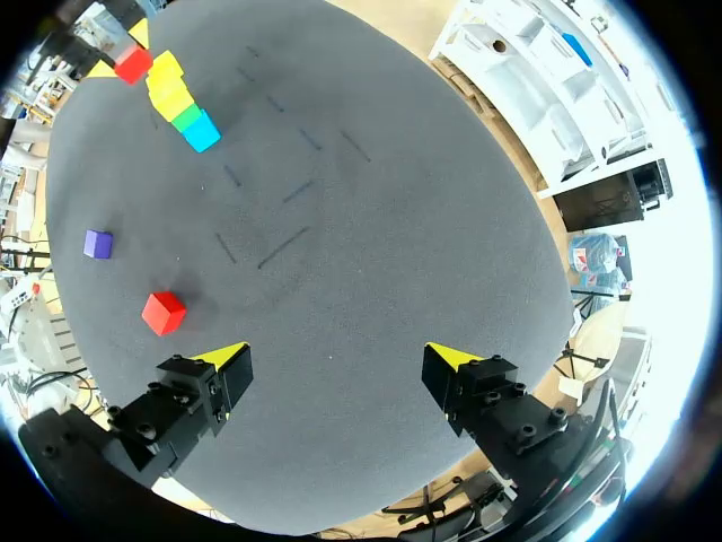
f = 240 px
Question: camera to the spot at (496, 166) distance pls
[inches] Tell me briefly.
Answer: Relative to the camera, the spot at (496, 166) sits at a depth of 9.2 inches.

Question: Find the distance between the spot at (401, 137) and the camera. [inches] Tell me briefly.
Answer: Looking through the camera, the spot at (401, 137) is about 8.8 inches away.

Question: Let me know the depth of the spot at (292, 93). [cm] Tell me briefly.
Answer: The camera is separated from the spot at (292, 93) by 21.3 centimetres.

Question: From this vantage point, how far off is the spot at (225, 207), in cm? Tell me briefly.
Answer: The range from the camera to the spot at (225, 207) is 20.4 centimetres.

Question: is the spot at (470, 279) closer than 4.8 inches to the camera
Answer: no

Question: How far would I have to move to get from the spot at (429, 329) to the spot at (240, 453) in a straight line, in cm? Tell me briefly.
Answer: The spot at (429, 329) and the spot at (240, 453) sit about 26.6 centimetres from each other.

